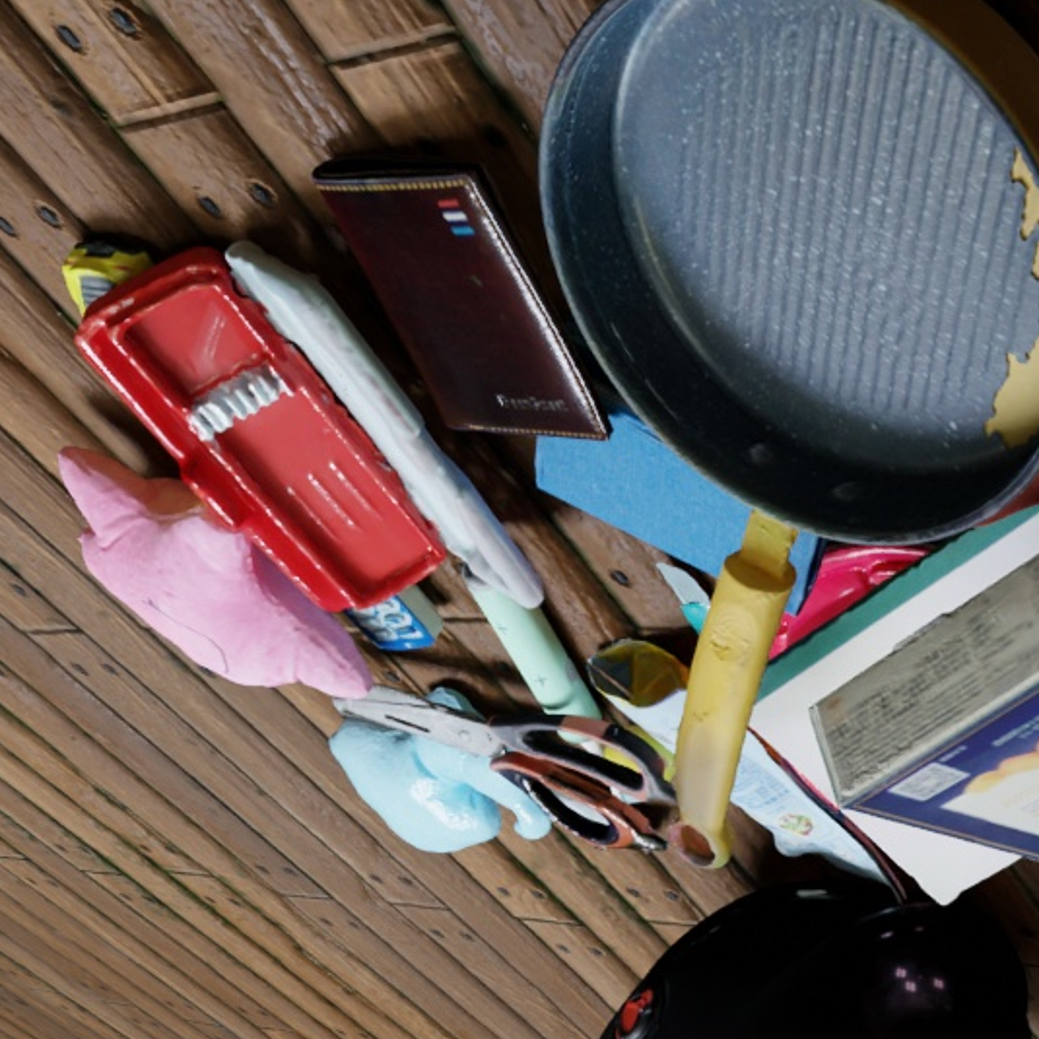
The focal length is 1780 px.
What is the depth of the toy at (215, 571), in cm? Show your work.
Endpoints: (60, 452), (348, 699)
True size: about 20.0 cm
Apparent size = sqrt((348 - 60)^2 + (699 - 452)^2) = 379 px
Depth = focal length * true size / apparent size = 1780 * 20.0 / 379 = 93.9 cm
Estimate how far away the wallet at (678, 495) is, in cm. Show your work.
Endpoints: (537, 437), (811, 580)
True size: about 12.8 cm
Apparent size = sqrt((811 - 537)^2 + (580 - 437)^2) = 309 px
Depth = focal length * true size / apparent size = 1780 * 12.8 / 309 = 73.7 cm
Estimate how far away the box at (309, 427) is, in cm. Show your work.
Endpoints: (235, 244), (533, 608)
True size: about 20.9 cm
Apparent size = sqrt((533 - 235)^2 + (608 - 244)^2) = 470 px
Depth = focal length * true size / apparent size = 1780 * 20.9 / 470 = 79.2 cm
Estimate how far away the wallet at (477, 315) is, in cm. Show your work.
Endpoints: (313, 172), (608, 434)
True size: about 15.2 cm
Apparent size = sqrt((608 - 313)^2 + (434 - 172)^2) = 395 px
Depth = focal length * true size / apparent size = 1780 * 15.2 / 395 = 68.5 cm
